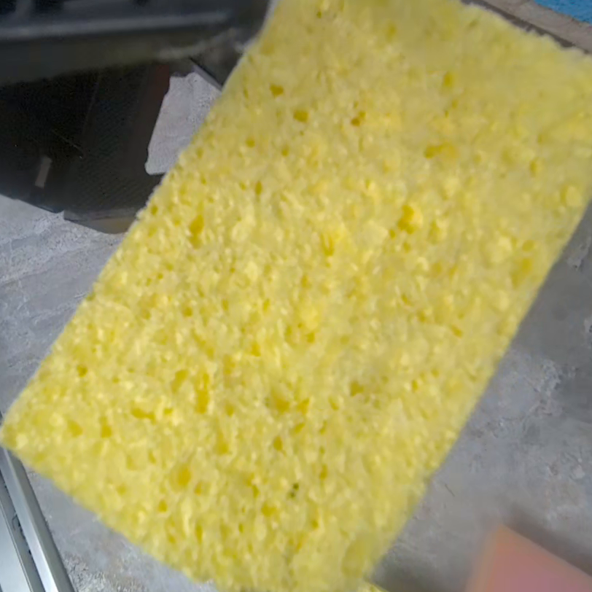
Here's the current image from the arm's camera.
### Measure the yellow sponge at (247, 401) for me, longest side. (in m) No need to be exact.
0.12 m.

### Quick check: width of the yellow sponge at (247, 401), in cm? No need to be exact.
7 cm

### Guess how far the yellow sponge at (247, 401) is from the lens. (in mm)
That's 90 mm.

